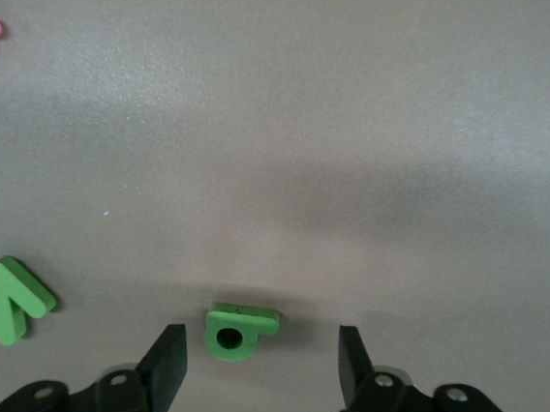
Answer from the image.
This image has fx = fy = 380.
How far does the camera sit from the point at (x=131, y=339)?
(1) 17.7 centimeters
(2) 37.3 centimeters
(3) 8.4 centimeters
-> (1)
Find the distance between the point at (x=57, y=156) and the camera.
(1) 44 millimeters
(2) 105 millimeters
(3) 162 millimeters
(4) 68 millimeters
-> (3)
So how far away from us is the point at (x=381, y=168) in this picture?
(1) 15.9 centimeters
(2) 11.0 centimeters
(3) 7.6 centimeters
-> (1)
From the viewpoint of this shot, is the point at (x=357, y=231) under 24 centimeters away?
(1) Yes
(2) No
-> (1)
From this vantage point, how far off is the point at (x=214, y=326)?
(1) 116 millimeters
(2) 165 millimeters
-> (2)
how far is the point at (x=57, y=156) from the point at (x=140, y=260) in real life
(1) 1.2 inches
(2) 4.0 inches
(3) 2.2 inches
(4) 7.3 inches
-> (3)
